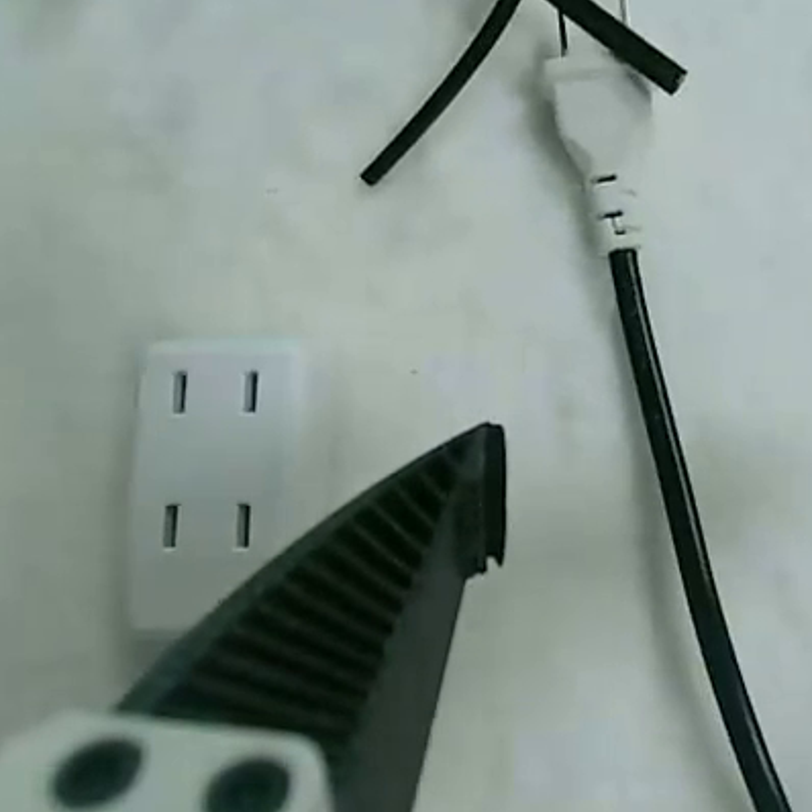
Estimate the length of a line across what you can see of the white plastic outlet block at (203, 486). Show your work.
Physical size ≈ 2.6 cm
Endpoints: (133, 481), (288, 494)
Apparent size = √((288 - 133)² + (494 - 481)²) = 156 px
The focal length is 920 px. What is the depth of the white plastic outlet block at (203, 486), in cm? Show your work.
Depth = focal length · physical size / apparent size = 920 · 2.6 / 156 = 15.3 cm
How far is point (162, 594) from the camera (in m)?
0.15
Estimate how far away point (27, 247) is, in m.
0.19
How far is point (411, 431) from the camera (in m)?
0.17
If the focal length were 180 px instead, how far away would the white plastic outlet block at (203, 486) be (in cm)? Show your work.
Depth = focal length · physical size / apparent size = 180 · 2.6 / 156 = 3.0 cm
